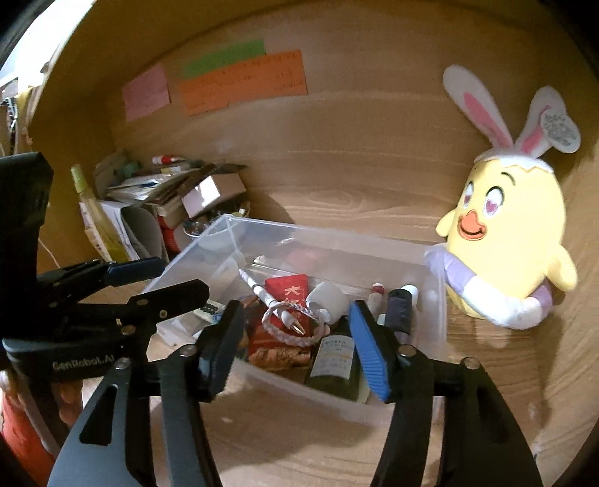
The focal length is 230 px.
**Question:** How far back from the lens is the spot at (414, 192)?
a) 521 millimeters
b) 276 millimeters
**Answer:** b

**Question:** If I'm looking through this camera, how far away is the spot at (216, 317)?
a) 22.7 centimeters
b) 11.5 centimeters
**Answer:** a

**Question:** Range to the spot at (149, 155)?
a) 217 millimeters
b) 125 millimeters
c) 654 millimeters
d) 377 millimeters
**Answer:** d

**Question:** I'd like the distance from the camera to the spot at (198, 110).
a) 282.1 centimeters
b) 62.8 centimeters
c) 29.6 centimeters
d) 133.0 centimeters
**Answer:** c

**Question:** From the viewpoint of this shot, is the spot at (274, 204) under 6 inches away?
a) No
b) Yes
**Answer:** a

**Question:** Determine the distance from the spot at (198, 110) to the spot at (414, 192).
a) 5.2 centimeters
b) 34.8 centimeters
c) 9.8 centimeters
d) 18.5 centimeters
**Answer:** b

